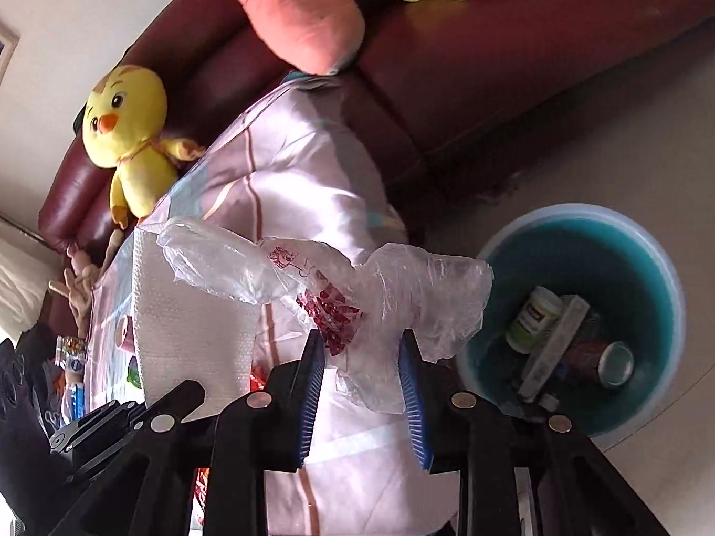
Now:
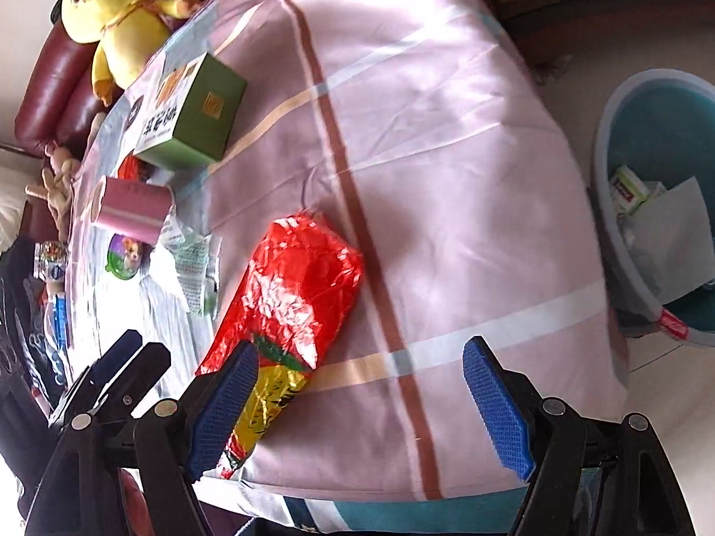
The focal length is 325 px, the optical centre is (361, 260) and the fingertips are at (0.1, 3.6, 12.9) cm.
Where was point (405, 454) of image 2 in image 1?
[302, 514]
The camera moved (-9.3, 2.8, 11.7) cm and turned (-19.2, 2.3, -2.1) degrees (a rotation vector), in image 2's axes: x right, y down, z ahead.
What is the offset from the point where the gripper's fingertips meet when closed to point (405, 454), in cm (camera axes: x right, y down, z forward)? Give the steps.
Same point in image 1: (302, 514)
Lens distortion: too large to triangulate
Depth by eye ≈ 15.9 cm
Right of the camera ≈ 2.5 cm
Down from the camera ≈ 11.0 cm
Offset = (right, down, depth) - fingertips = (2.5, 11.0, 15.9) - (0.1, 3.6, 12.9) = (2.4, 7.4, 3.0) cm
Between the fingers? no
